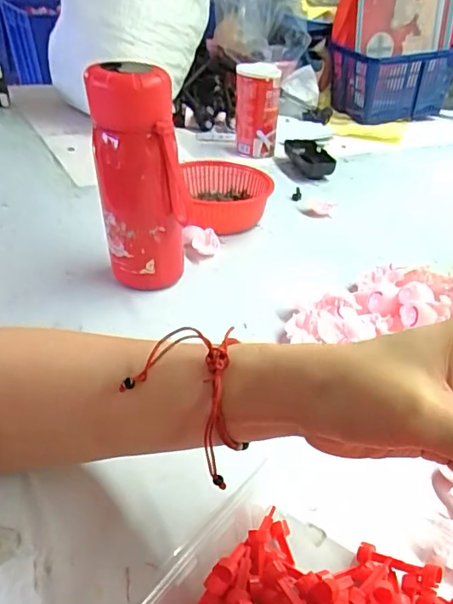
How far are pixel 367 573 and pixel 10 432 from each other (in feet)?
0.683

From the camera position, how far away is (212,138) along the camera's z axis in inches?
37.21

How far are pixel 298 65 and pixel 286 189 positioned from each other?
0.414 metres

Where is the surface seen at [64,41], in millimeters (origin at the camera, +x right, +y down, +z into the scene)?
(-244, -382, 919)

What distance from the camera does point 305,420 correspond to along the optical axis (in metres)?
0.212

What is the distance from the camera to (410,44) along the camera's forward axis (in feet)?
3.394

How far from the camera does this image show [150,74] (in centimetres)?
43.6

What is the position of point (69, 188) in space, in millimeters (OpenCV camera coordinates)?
(-196, -131, 711)

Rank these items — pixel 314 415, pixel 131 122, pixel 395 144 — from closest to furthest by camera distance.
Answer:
pixel 314 415
pixel 131 122
pixel 395 144

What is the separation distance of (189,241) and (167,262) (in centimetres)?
9.2

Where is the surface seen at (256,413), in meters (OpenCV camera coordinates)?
(0.014, 0.053, 0.226)

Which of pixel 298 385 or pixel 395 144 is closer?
pixel 298 385

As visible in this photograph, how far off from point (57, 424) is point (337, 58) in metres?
0.967

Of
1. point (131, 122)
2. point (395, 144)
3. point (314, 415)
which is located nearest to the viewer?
point (314, 415)

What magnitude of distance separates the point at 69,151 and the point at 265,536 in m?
0.721

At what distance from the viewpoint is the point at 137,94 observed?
43.2cm

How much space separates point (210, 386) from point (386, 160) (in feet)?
2.517

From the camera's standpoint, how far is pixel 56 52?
94.7cm

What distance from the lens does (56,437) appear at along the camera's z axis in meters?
0.268

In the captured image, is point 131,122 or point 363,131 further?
point 363,131

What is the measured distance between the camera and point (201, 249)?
0.586 metres

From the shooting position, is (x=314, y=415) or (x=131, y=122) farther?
(x=131, y=122)

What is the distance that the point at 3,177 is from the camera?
74.6 cm
